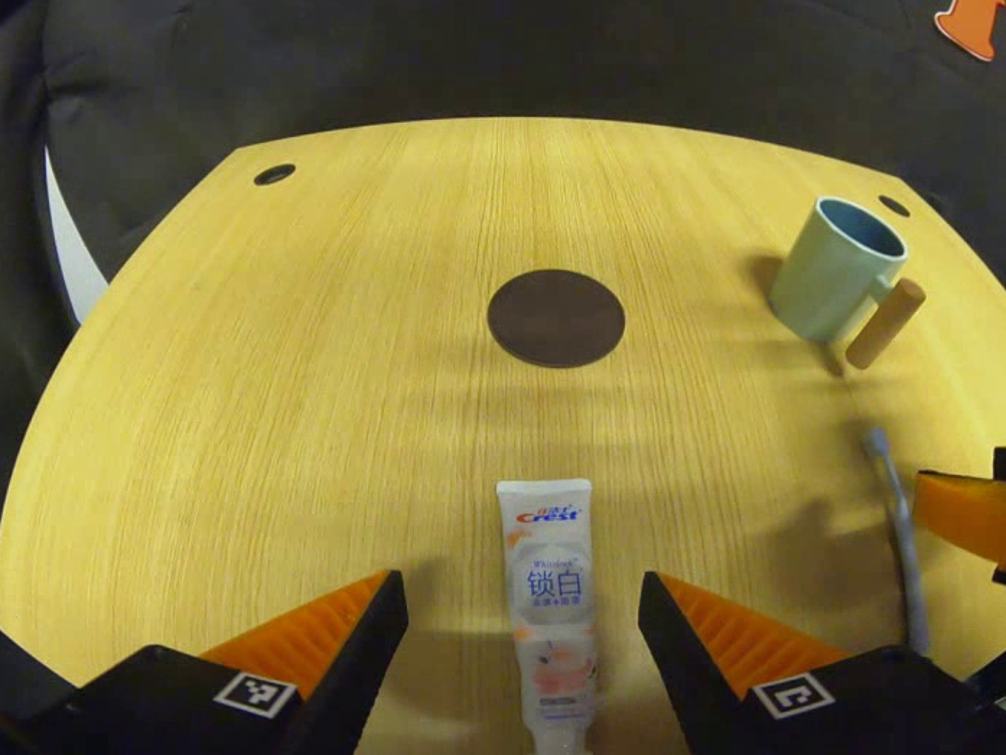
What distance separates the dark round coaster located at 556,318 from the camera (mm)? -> 322 mm or so.
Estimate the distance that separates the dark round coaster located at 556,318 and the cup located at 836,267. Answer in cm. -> Roughly 21 cm in a straight line.
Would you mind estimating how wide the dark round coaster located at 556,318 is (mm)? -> Around 98 mm, I'd say.
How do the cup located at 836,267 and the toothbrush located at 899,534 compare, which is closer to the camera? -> Closer: the toothbrush
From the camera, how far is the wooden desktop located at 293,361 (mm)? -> It's 302 mm away.
